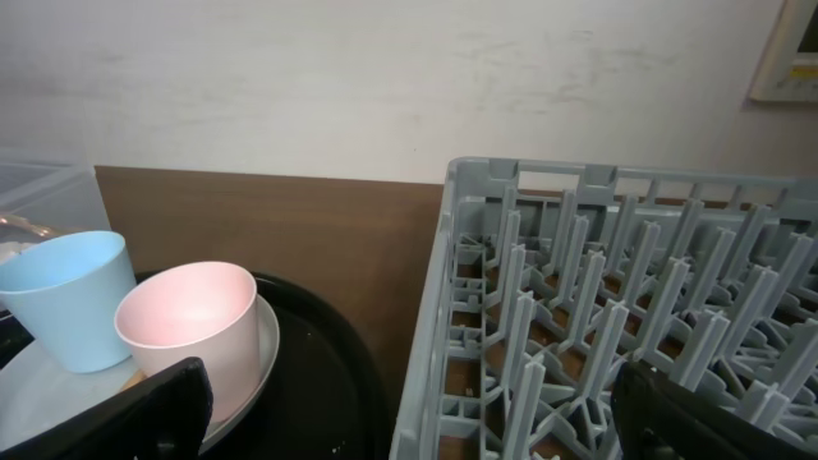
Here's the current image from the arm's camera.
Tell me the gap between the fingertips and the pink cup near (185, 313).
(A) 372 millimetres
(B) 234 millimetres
B
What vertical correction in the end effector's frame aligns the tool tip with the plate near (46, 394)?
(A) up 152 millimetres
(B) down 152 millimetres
B
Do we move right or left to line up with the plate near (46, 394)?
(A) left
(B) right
A
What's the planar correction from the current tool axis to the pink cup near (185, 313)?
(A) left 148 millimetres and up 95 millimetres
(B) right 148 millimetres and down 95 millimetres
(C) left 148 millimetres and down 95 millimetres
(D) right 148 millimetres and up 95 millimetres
C
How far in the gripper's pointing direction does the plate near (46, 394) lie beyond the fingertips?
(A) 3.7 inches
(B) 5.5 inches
B
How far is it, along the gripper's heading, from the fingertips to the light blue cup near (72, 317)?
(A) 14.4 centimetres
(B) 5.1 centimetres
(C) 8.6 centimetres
A
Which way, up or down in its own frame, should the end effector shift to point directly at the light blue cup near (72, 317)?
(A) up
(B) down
B
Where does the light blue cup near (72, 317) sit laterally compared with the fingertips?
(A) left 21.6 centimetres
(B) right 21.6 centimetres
A
